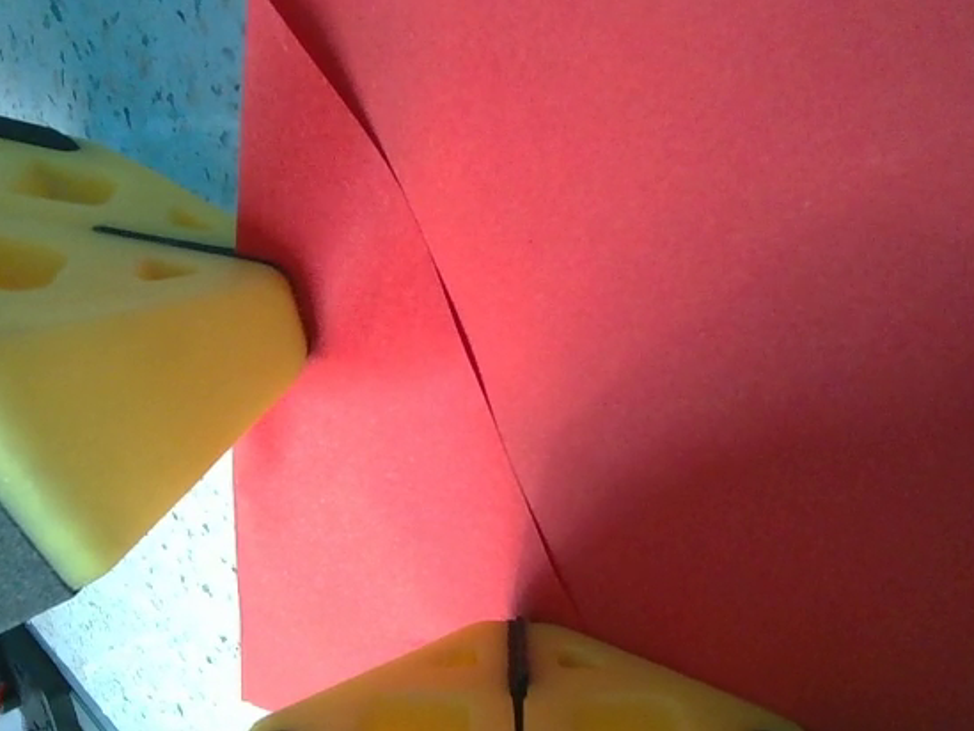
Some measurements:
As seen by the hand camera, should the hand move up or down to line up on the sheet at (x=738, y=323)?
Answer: up
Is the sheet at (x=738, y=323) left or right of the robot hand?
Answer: right
